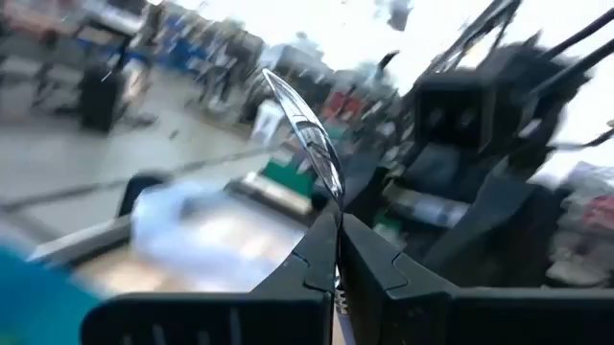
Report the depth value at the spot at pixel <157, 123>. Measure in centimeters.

390 centimeters

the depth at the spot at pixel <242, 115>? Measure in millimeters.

5235 millimeters

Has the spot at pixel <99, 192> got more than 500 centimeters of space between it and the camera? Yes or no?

no

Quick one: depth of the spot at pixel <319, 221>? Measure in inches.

4 inches

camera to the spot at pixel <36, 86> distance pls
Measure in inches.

125 inches

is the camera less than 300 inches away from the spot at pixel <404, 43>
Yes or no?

yes

